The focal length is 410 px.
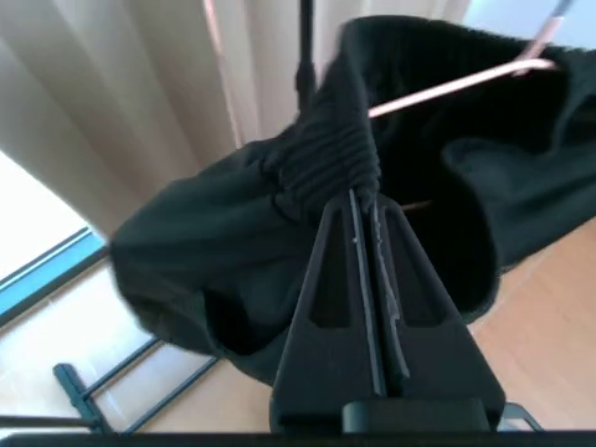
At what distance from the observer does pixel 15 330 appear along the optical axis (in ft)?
4.234

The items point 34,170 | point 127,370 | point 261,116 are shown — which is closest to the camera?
point 34,170

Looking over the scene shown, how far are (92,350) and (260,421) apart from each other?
54.8 cm

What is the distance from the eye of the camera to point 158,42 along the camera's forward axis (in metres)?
0.670

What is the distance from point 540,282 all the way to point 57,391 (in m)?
1.562

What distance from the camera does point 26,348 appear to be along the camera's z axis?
4.147ft

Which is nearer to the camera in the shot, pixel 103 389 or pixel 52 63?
pixel 52 63

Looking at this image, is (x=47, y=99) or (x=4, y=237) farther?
(x=4, y=237)

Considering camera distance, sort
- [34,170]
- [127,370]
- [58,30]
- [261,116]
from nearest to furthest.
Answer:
[58,30]
[34,170]
[261,116]
[127,370]

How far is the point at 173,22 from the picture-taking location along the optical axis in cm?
65.8

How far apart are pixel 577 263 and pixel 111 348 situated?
158.8 cm

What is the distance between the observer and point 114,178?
0.856 m

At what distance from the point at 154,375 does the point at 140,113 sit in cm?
80.2

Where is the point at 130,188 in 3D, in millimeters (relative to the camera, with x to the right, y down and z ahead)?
(-361, -77, 905)

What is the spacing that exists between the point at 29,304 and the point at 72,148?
0.813 m

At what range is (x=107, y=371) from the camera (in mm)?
1221

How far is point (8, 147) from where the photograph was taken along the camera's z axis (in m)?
0.653

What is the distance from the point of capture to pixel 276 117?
3.336 ft

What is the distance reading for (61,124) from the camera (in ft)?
2.254

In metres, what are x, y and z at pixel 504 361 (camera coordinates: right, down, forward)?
(0.655, 0.440, 1.216)

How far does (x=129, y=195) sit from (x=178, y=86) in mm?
296

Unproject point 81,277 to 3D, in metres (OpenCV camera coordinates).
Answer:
(-0.703, 0.177, 1.366)

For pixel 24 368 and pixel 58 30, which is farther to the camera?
pixel 24 368
